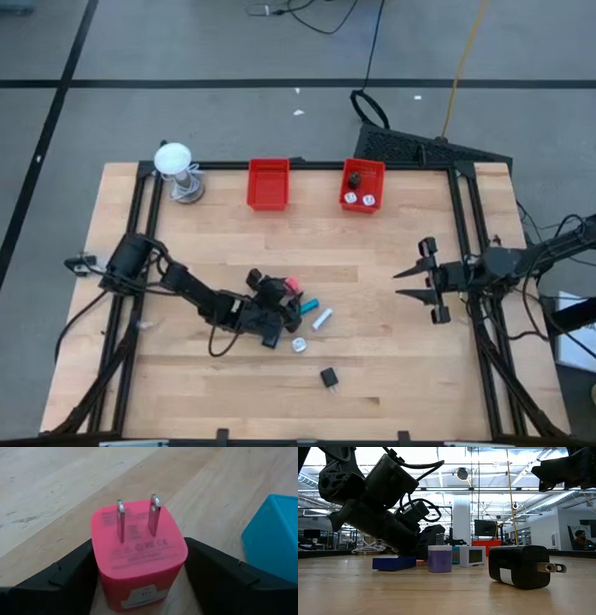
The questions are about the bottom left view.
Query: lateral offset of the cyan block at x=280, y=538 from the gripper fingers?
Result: 6 centimeters to the right.
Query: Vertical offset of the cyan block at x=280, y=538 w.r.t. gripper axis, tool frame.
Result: 2 centimeters up.
